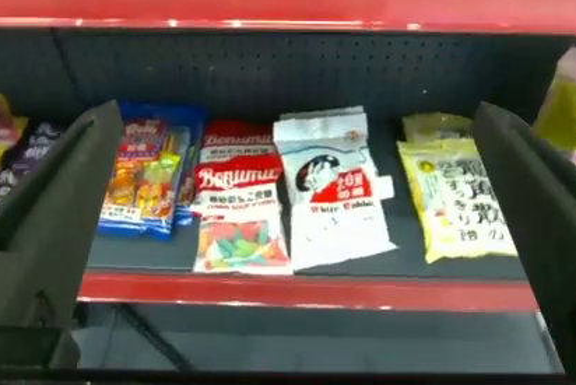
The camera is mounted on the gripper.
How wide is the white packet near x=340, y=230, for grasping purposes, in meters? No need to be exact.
About 0.12 m across.
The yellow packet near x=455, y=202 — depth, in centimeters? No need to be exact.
Close to 63 cm.
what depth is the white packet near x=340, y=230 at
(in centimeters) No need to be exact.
That's 60 cm.
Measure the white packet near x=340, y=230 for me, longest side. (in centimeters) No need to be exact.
Roughly 21 cm.
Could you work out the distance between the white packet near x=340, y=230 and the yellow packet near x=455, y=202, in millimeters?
Best guess: 166 mm.
